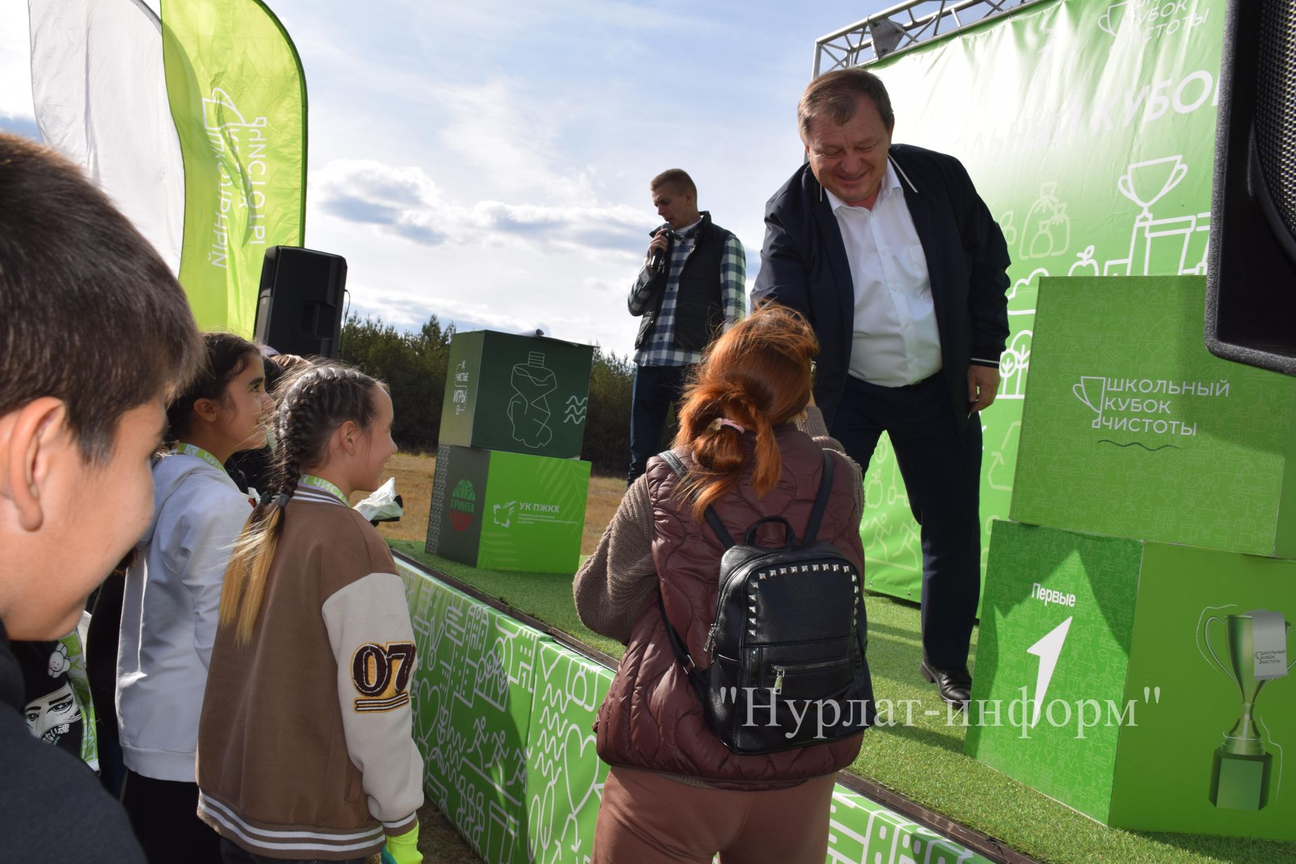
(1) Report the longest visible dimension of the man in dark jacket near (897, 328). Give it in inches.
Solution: Approx. 61 in
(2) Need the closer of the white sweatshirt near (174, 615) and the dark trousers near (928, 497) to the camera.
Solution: The white sweatshirt
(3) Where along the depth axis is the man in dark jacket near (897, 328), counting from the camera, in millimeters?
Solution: Approx. 3084 mm
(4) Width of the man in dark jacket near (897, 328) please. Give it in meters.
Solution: Approx. 0.45 m
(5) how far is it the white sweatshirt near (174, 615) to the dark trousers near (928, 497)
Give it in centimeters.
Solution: Approx. 173 cm
